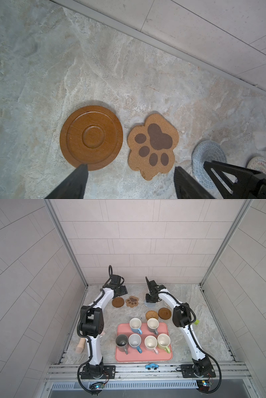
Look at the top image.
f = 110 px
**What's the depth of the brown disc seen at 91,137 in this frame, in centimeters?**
I'd estimate 20.4 centimeters.

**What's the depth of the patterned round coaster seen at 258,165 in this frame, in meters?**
Approximately 0.313 meters.

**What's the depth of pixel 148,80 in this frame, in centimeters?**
It's about 26.0 centimeters away.

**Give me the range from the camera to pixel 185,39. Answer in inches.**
Pixel 185,39 sits about 11.4 inches away.

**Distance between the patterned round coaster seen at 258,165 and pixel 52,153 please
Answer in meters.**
Roughly 0.520 meters in a straight line.

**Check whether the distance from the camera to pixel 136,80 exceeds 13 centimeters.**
yes

